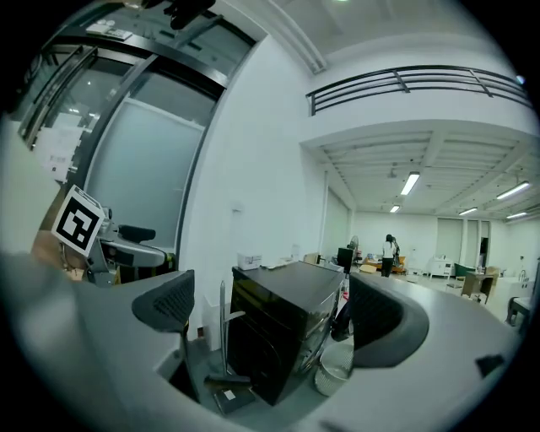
Query: Not the pixel distance, the real one: how far is point (328,114) from point (199,273)? Report lengths in m. Leave out the unit.
Result: 2.38
Query: Say the depth of point (331,241). Report lengths in m. Leave out the unit.
Result: 3.40
Query: Which one is less deep in the scene, point (328,114) or point (334,191)?
Result: point (328,114)
Query: Looking at this photo, what's the depth of point (256,163)? Report lengths in m. Leave out the unit.
Result: 1.19
Query: Assess if point (279,118) is at a larger distance from the camera than point (199,273).
Result: yes
Query: I want to know how far point (184,130) is from the camera. Report lengths in m. Leave out the unit.
Result: 0.95
